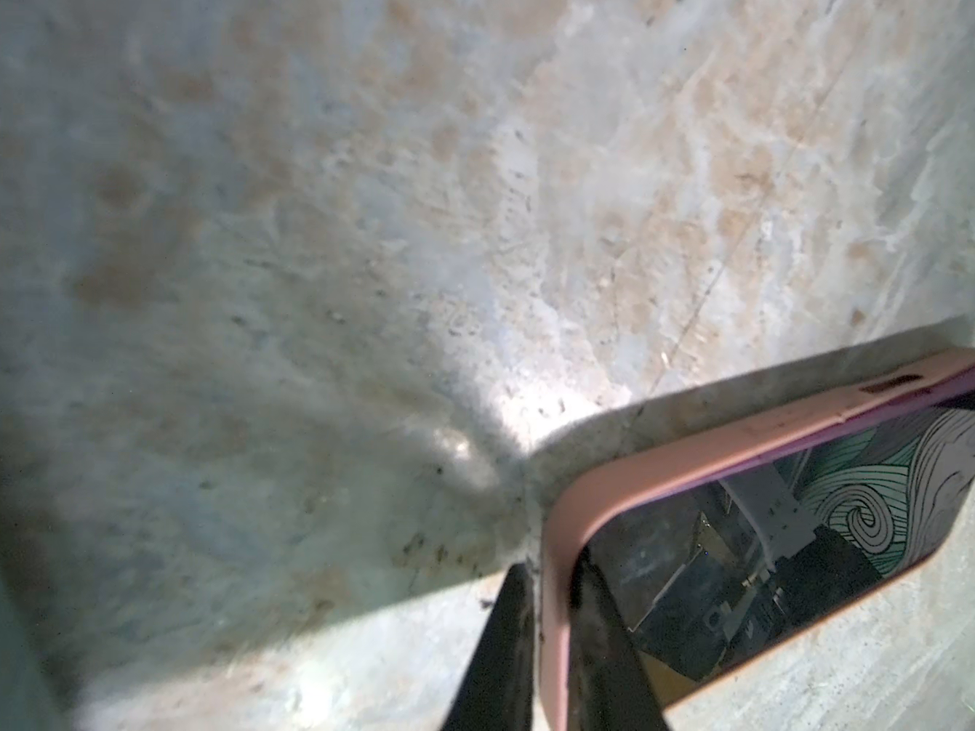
Does the pink phone case at [731, 441] lie on the left-hand or right-hand side of the gripper?

With the gripper as reference, the pink phone case at [731, 441] sits to the right.

What forward distance along the tool axis separates the fingertips from the pink phone case at [731, 441]?

The remaining forward travel before the fingers are even with the pink phone case at [731, 441] is 2.1 centimetres.

In the end effector frame, what up/down move lines me up with the pink phone case at [731, 441]?

In the wrist view, the vertical jog that puts the tool tip in line with the pink phone case at [731, 441] is 1.6 centimetres up.

